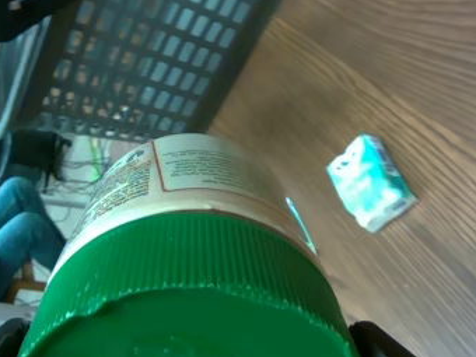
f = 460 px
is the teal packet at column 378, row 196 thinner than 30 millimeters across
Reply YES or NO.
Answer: NO.
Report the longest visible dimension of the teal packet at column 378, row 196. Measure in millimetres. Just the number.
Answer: 75
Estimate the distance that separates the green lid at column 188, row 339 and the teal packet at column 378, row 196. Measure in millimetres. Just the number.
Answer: 343
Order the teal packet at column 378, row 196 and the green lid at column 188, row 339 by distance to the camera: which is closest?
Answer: green lid
